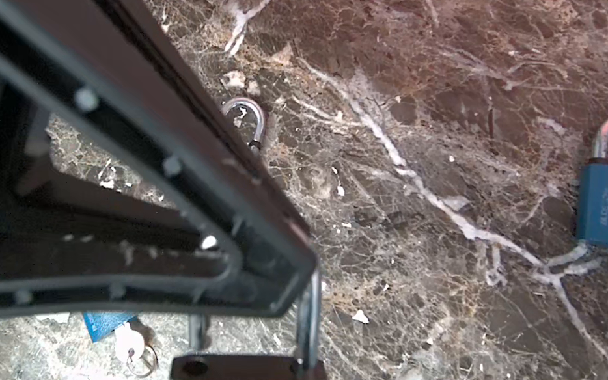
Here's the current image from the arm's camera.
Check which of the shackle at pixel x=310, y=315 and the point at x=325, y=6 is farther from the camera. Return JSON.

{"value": "point at x=325, y=6"}

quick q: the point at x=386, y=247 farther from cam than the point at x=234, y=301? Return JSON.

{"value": true}

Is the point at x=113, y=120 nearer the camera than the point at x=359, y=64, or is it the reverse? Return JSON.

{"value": "point at x=113, y=120"}

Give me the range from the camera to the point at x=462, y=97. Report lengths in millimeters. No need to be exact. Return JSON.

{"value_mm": 281}

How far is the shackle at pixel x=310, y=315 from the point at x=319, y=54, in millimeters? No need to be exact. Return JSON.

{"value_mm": 229}

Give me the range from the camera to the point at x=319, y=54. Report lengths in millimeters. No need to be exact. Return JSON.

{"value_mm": 292}

